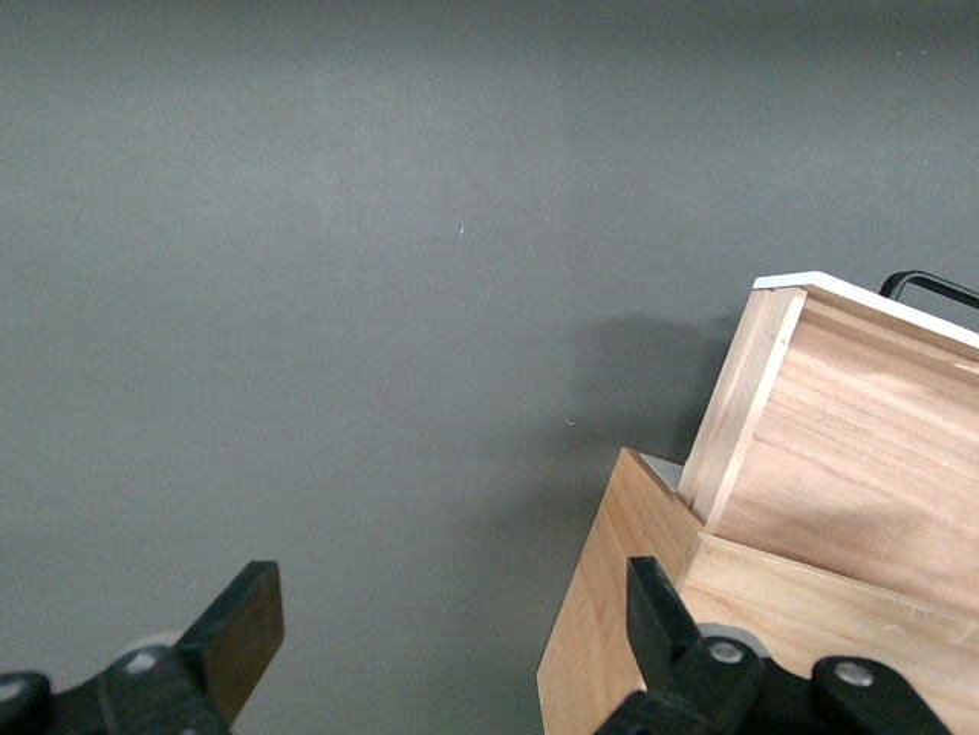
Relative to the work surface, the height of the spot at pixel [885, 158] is 0.0 cm.
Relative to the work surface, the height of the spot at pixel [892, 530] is 13.3 cm.
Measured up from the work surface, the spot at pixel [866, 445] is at 12.8 cm.
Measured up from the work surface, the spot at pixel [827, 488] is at 12.8 cm.
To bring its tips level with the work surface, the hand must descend 40.0 cm.
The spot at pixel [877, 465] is 12.9 cm above the work surface.
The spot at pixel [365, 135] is 0.0 cm above the work surface.
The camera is 55.2 cm above the work surface.
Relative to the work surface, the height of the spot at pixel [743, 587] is 21.4 cm.
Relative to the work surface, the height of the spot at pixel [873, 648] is 21.5 cm.
